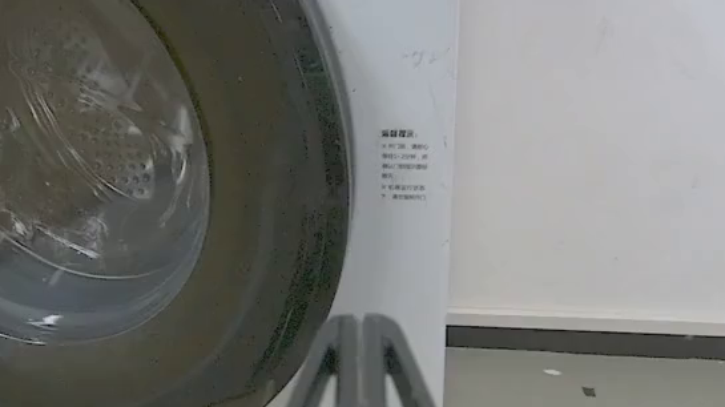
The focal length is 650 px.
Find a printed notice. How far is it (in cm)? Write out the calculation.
Location: (407, 154)
Edge pixels: (405, 128), (405, 200)
Apparent size = 200 - 128 = 72 px
Physical size: about 4.5 cm
Depth = focal length * physical size / apparent size = 650 * 4.5 / 72 = 40.6 cm
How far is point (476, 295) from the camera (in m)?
1.032
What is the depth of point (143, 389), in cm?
49.0
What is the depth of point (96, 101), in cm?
46.5
